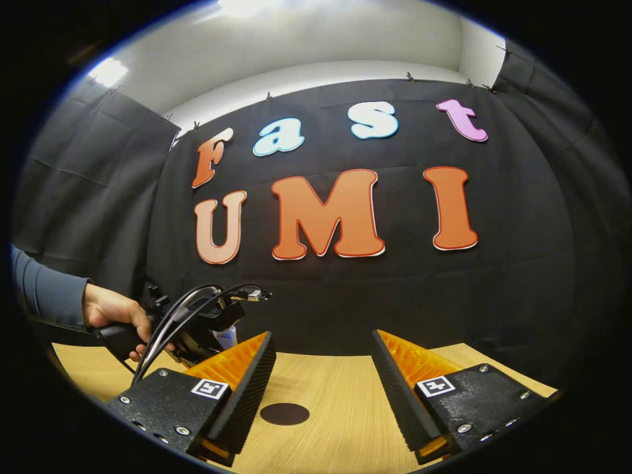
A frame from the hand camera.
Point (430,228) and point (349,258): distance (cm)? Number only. 24.3
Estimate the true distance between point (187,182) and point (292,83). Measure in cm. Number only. 80.1
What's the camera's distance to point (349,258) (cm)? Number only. 56.6
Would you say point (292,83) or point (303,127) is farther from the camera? point (292,83)
